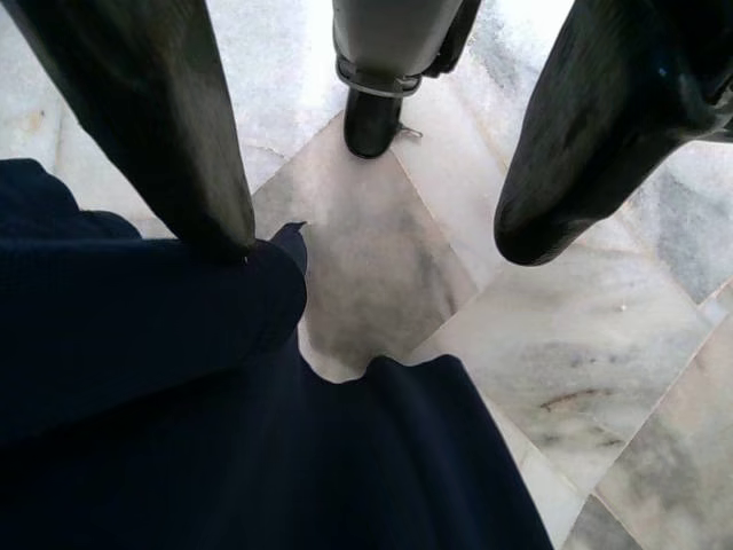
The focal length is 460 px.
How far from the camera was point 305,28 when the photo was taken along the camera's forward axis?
0.583 m

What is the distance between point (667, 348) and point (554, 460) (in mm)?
226

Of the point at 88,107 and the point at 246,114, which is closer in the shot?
the point at 88,107

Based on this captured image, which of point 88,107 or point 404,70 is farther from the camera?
point 404,70

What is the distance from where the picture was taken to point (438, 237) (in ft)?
2.029

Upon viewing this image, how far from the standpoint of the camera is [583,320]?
644 millimetres

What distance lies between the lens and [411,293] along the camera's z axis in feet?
2.049

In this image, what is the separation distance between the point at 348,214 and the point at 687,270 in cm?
47.9

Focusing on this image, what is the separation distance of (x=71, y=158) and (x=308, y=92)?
314mm

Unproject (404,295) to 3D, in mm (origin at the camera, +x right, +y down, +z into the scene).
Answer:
(52, 23, 624)

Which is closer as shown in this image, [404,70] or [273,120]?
[404,70]

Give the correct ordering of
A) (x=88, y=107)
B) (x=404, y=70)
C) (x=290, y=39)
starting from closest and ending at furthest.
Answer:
(x=88, y=107)
(x=404, y=70)
(x=290, y=39)

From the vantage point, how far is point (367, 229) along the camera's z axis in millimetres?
612

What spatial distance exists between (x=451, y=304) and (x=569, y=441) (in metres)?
0.273

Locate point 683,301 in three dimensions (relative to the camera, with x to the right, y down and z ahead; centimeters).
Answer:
(44.7, 3.4, 64.7)

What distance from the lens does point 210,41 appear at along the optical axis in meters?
0.072

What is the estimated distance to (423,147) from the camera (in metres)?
0.603

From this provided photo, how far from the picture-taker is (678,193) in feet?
2.054

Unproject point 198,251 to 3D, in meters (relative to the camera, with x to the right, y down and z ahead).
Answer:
(-0.033, -0.005, 0.092)

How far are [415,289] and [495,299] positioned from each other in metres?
0.112

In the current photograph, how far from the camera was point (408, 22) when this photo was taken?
0.704 ft

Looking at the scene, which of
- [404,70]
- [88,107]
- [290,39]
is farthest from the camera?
[290,39]

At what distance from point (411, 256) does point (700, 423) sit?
1.637 feet
